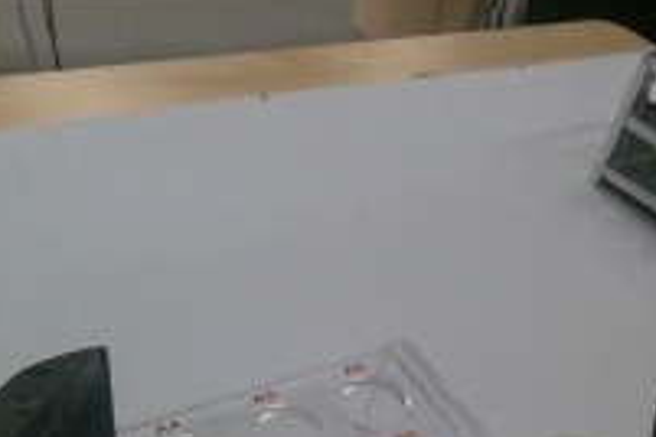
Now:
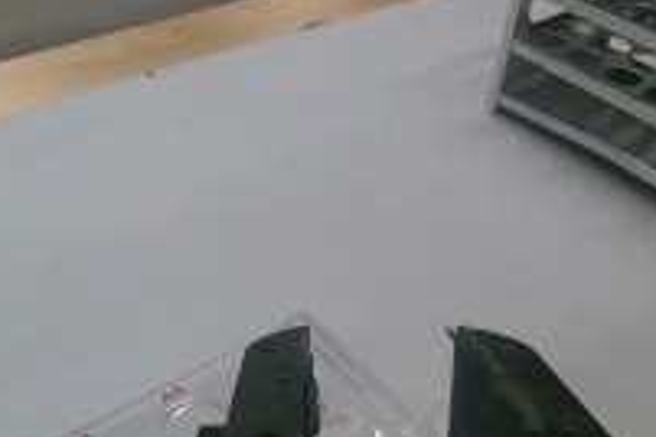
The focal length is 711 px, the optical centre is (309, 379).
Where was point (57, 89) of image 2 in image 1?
[171, 97]
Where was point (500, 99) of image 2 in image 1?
[606, 172]
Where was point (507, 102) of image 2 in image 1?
[612, 176]
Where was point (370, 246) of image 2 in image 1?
[457, 292]
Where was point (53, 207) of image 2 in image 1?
[154, 204]
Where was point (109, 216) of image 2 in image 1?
[205, 222]
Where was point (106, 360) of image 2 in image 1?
[183, 359]
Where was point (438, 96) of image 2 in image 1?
[542, 159]
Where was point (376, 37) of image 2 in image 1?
[487, 95]
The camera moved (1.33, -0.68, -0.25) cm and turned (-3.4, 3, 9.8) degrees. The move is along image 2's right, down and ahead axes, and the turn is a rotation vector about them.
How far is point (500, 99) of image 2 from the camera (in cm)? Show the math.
Same point in image 1: (606, 172)
Lens distortion: small
Without the rotation = (606, 172) rotated by (3.4, -3, -9.8) degrees = (526, 85)
Disparity in x = 526 - 500 = 26 px
Pixels from centre = 526 - 309 = 217 px
Depth = (focal length * move right - pixels from centre * move ahead) / disparity = (711 * 1.33 - 217 * (-0.25)) / 26 = (945.63 - (-54.25)) / 26 = 999.88 / 26 = 38.5 cm
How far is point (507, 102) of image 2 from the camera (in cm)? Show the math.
Same point in image 1: (612, 176)
Lens distortion: small
Without the rotation = (612, 176) rotated by (3.4, -3, -9.8) degrees = (533, 88)
Disparity in x = 533 - 507 = 26 px
Pixels from centre = 533 - 309 = 224 px
Depth = (focal length * move right - pixels from centre * move ahead) / disparity = (711 * 1.33 - 224 * (-0.25)) / 26 = (945.63 - (-56)) / 26 = 1001.63 / 26 = 38.5 cm
